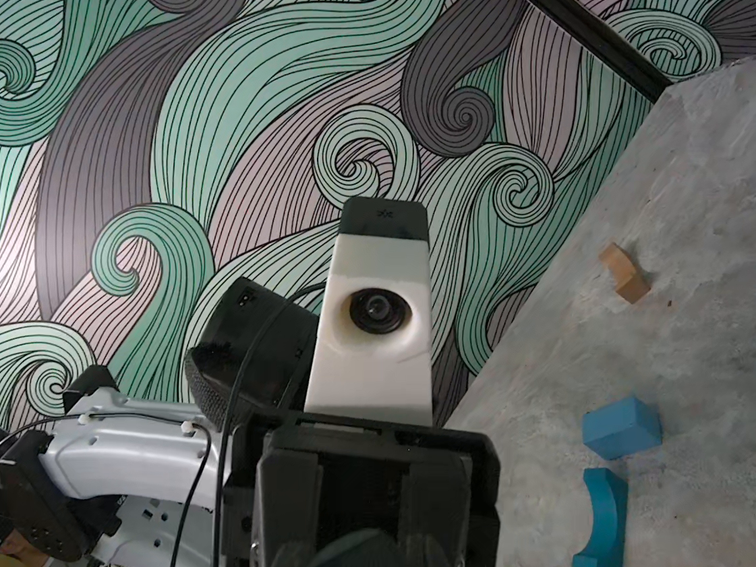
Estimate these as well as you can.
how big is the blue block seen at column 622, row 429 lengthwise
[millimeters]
It's about 61 mm long.
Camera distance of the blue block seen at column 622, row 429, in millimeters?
Close to 368 mm.
